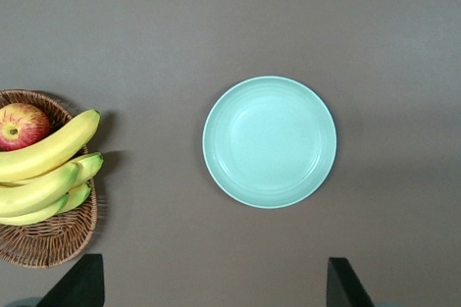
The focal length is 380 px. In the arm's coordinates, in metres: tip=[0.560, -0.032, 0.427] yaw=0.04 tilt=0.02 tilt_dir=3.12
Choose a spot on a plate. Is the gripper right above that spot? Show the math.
Plate: at (269, 142)
Going straight down, the gripper lands at: (241, 151)
Offset right in the image ≈ 0.043 m
Offset up in the image ≈ 0.012 m
Image right, in the arm's axes = (cos(yaw), sin(yaw)) = (cos(0.04), sin(0.04)) = (0.999, 0.040)
Image up, in the arm's axes = (-sin(yaw), cos(yaw)) = (-0.040, 0.999)
Move = offset right × image right + offset up × image up = 0.043 × (0.999, 0.040) + 0.012 × (-0.040, 0.999) = (0.042, 0.014) m
Target = tip + move = (0.560, -0.032) + (0.042, 0.014) = (0.602, -0.018) m
Distance to move = √(0.042² + 0.014²) = 0.044 m
Lined up (within 0.02 m)? 0.044 ≥ 0.02, so no
